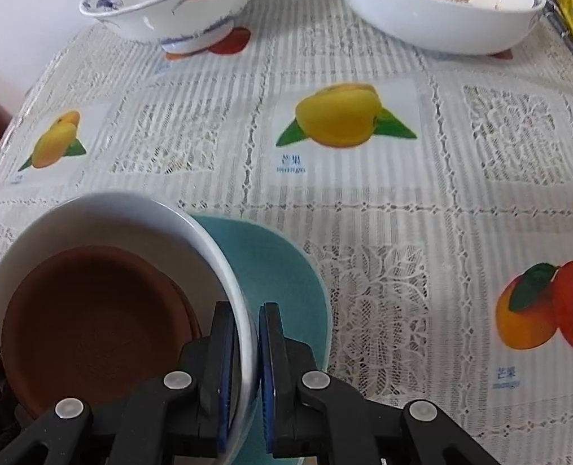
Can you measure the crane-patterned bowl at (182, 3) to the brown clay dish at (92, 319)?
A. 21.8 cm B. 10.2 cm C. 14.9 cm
A
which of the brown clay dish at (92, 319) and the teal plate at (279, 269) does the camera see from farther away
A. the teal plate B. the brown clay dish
A
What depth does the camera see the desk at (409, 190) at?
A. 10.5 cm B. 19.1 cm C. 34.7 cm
B
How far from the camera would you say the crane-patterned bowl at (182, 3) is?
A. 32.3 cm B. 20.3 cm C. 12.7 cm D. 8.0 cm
B
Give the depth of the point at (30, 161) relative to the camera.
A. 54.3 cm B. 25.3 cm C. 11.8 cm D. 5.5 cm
B
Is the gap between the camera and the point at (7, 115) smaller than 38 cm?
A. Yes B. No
B
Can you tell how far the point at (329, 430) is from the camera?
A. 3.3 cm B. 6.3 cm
B
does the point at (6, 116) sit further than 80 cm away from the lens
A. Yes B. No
B
